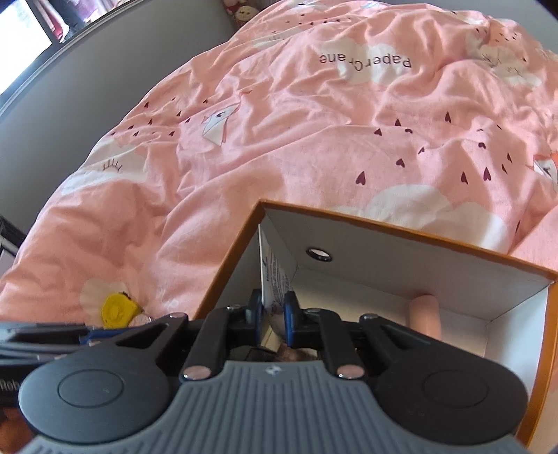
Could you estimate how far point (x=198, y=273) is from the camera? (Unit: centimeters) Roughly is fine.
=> 27
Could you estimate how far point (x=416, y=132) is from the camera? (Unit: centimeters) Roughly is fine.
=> 27
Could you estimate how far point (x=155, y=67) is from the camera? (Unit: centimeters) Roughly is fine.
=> 127
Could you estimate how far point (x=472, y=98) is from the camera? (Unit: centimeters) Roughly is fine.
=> 28
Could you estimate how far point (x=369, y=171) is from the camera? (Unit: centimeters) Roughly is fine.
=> 24
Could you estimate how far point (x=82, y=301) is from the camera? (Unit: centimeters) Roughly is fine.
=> 28
